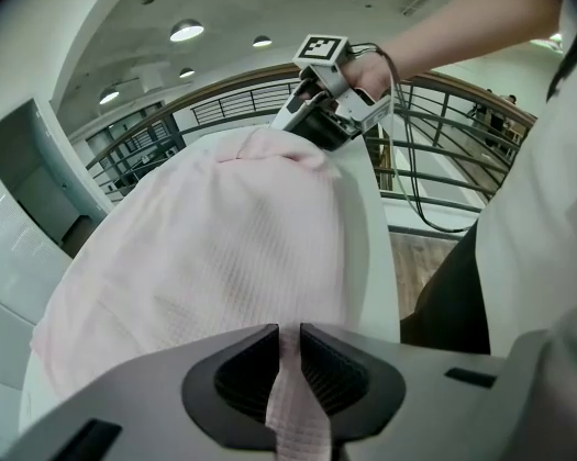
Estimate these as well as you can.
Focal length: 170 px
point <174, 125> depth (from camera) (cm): 97.8
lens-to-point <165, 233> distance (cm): 20.3
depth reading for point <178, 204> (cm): 24.4
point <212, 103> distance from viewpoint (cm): 546.9
